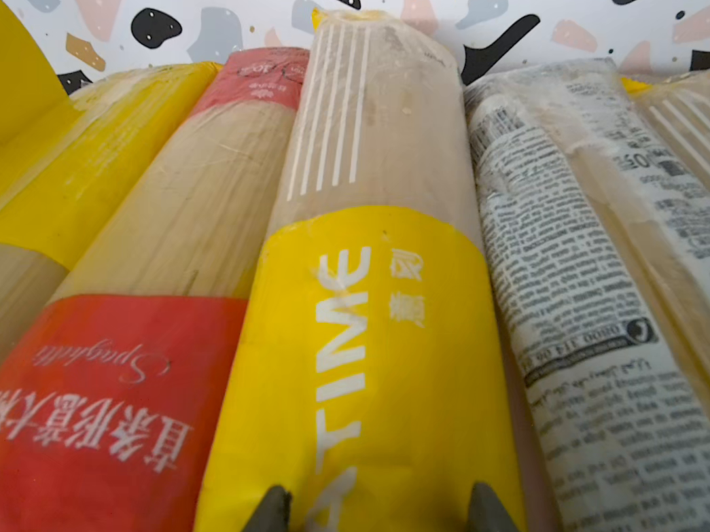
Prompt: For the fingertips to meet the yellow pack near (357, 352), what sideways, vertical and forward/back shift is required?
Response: 3 millimeters to the left, 25 millimeters up, 16 millimeters forward

